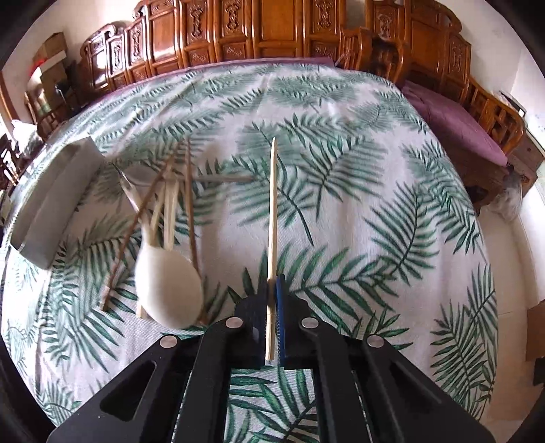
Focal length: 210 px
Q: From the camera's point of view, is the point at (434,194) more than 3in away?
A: yes
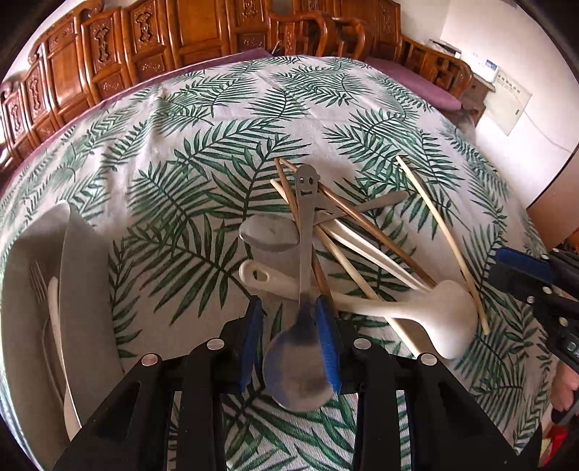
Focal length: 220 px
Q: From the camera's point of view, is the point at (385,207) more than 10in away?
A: no
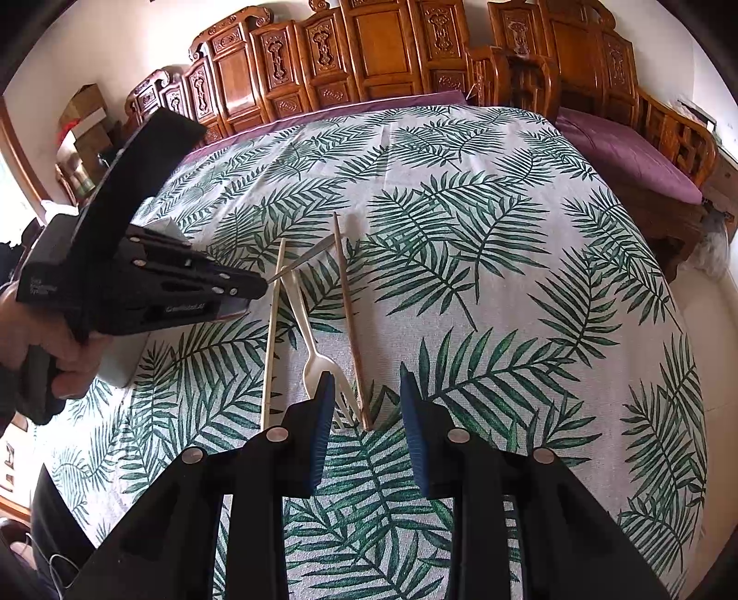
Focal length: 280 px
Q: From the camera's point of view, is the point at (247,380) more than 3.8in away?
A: yes
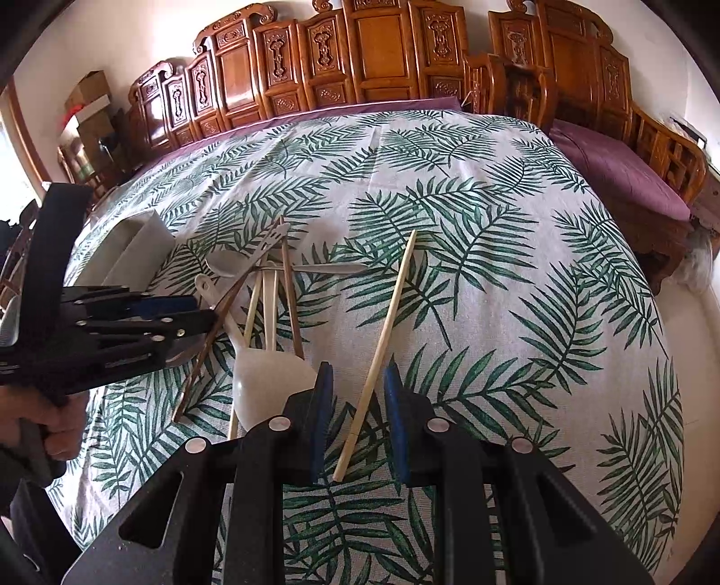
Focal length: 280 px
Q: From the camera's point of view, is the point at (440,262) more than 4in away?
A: yes
